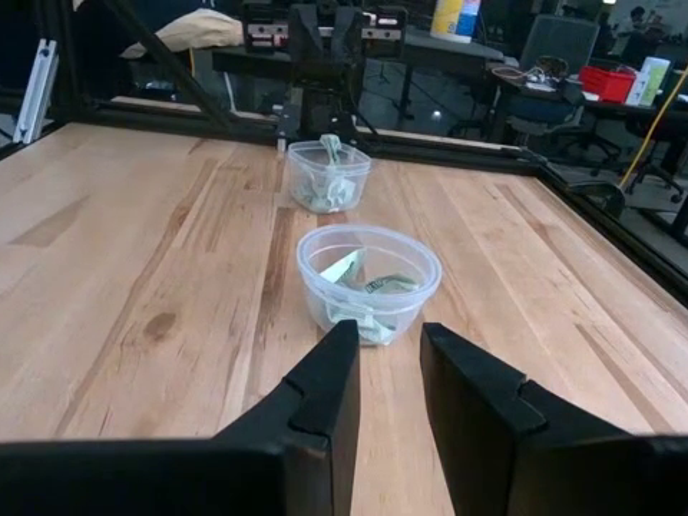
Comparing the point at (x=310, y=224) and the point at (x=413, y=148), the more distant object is the point at (x=413, y=148).
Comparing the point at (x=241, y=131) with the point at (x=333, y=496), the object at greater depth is the point at (x=241, y=131).
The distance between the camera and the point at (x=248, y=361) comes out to 31.1 cm.
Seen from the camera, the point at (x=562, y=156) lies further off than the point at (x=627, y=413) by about 306.7 cm.
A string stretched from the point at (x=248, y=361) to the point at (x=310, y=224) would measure 22.3 cm.
